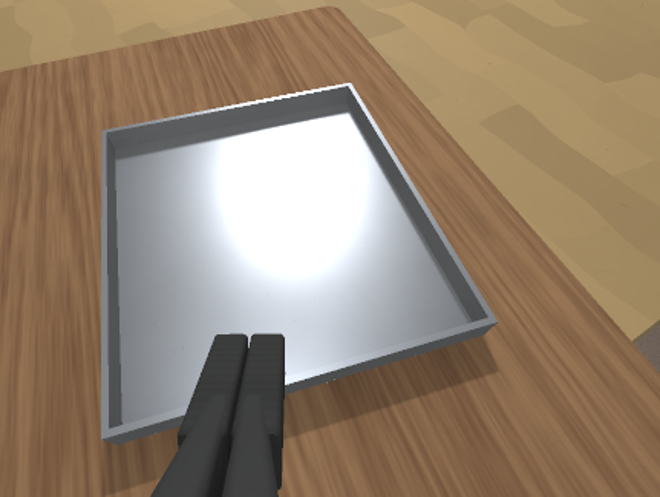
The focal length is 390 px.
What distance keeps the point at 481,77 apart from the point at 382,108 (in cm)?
11.9

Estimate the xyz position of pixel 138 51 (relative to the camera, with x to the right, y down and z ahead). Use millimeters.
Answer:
(-220, -226, 415)

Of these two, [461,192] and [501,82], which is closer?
[461,192]

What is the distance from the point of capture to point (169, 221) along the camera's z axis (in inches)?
11.49

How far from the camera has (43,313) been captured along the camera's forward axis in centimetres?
24.9

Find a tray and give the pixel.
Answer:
(265, 252)

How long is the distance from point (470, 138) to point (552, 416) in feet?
0.752

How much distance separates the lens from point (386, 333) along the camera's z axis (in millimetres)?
259

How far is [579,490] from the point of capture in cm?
22.6

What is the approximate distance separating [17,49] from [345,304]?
0.480 metres

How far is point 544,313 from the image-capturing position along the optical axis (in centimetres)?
27.8

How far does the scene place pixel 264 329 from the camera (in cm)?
25.3

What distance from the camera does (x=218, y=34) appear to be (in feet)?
1.446

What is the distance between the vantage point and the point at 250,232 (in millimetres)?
292

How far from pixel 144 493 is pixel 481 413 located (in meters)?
0.190

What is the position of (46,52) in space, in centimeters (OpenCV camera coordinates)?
(-32.8, -22.6, 40.7)
